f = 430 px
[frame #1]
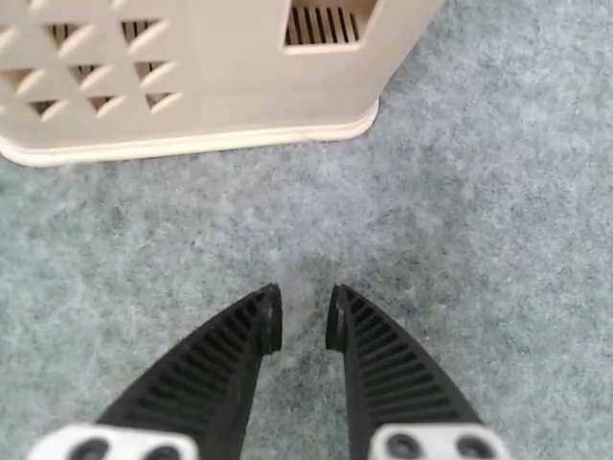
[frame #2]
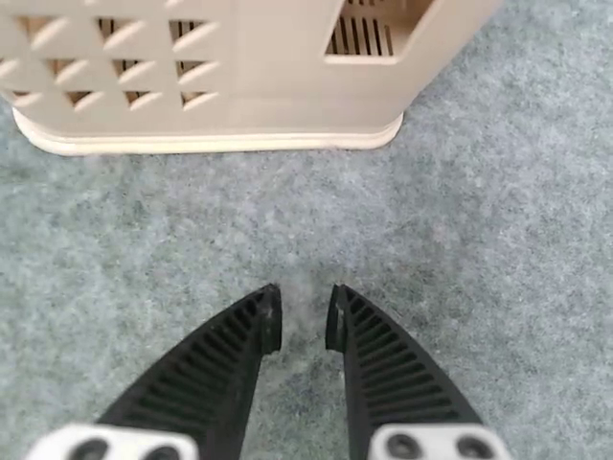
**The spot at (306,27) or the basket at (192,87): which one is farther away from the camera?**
The basket at (192,87).

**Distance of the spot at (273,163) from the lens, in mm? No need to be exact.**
162 millimetres.

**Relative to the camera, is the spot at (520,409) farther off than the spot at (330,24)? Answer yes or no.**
Yes.

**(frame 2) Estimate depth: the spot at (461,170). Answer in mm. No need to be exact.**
179 millimetres.

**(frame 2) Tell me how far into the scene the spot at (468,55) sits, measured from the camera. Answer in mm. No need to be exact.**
195 millimetres.

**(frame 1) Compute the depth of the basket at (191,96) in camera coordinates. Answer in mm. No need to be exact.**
128 millimetres.

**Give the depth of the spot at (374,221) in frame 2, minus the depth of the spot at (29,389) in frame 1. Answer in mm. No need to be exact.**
34 millimetres.

